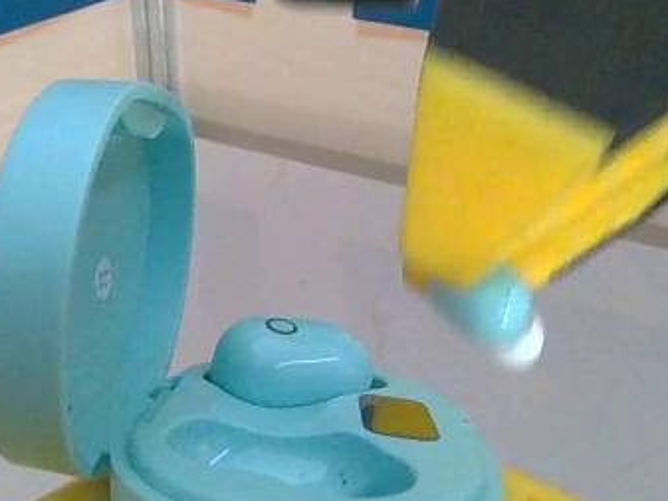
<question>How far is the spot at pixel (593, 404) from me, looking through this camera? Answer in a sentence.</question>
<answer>The range from the camera to the spot at pixel (593, 404) is 48.2 centimeters.</answer>
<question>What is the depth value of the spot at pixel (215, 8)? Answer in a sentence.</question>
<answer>From the viewpoint of this photo, the spot at pixel (215, 8) is 81.7 centimeters away.</answer>
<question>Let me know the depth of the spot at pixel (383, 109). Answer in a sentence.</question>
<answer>The camera sees the spot at pixel (383, 109) at a depth of 78.3 centimeters.</answer>
